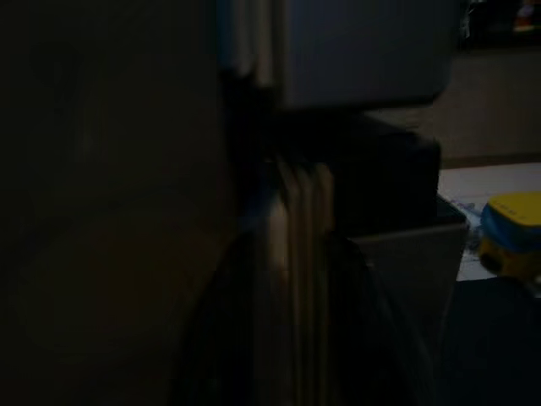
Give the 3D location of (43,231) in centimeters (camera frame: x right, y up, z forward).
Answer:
(-7.3, -1.0, 10.8)

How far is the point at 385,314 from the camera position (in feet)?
0.23

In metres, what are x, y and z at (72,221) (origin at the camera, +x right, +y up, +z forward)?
(-0.064, -0.007, 0.107)

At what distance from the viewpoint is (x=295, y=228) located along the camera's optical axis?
4.04 inches

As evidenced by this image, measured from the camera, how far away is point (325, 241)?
0.345 ft

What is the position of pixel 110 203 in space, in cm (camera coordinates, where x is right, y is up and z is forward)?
(-5.1, -0.1, 10.5)

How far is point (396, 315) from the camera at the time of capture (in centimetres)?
7.2

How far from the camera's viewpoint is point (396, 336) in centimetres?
6.8

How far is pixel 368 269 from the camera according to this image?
95 mm

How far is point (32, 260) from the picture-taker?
11.1 centimetres

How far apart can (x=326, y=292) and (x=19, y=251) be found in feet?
0.31

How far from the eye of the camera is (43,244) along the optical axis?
0.11 m

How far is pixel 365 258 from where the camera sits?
0.332 ft
